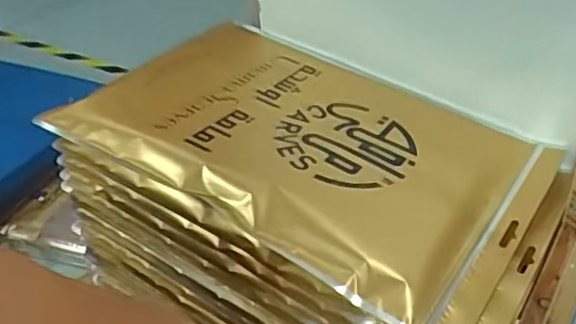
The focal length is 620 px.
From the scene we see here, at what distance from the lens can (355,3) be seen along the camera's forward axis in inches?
25.92

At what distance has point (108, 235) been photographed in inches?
20.85

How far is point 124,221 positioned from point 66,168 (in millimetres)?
64

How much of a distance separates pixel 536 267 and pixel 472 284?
73mm

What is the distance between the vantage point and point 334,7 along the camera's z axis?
2.236 ft

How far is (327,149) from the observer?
47.5 cm

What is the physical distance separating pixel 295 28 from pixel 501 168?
456 mm

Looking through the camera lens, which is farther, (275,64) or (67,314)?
(275,64)

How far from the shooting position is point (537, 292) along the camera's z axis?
0.433m

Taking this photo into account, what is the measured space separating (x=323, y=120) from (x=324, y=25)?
0.939 feet

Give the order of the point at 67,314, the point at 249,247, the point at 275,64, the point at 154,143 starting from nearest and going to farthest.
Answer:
the point at 67,314, the point at 249,247, the point at 154,143, the point at 275,64

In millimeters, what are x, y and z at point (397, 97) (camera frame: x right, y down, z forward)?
(96, -56, 531)

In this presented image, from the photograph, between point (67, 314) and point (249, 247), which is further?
point (249, 247)

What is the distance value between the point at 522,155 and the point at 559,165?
0.042m

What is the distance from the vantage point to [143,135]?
47.5 cm

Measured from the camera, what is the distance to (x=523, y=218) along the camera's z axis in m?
0.444

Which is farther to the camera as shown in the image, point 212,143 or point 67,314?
point 212,143

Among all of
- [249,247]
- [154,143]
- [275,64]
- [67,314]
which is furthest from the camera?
[275,64]

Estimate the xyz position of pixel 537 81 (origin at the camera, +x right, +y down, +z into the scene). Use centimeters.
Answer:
(22.2, -7.2, 53.1)

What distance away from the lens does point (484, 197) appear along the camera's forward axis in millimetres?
445

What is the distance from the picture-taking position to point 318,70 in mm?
567

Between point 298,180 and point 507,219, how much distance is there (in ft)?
0.509

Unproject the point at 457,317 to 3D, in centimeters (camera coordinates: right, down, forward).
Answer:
(10.5, 9.6, 37.6)
